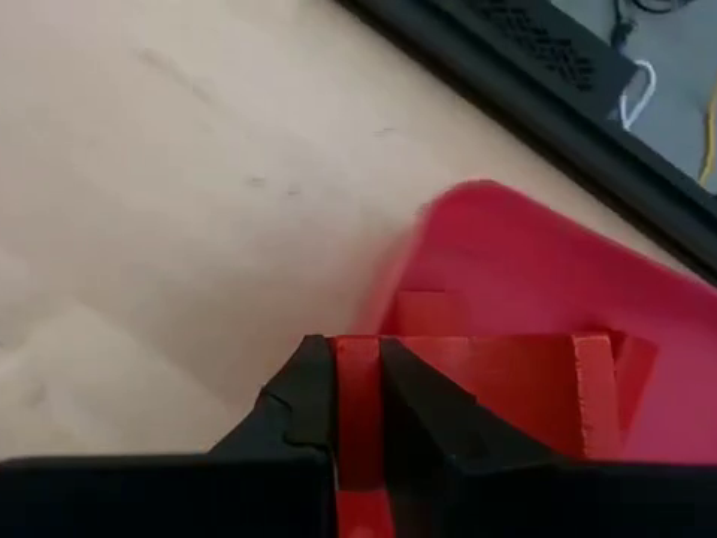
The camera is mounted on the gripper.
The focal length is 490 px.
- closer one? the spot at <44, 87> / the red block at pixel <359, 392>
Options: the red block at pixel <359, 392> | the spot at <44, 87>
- the red block at pixel <359, 392>
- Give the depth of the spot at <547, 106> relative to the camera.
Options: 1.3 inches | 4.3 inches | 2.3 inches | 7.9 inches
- 7.9 inches
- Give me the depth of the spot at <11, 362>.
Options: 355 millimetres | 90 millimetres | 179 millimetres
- 179 millimetres
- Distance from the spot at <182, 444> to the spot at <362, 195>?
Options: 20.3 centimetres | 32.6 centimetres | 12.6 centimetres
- 12.6 centimetres
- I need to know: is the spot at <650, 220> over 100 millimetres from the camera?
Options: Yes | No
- Yes
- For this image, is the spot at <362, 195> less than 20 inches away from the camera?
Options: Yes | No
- Yes
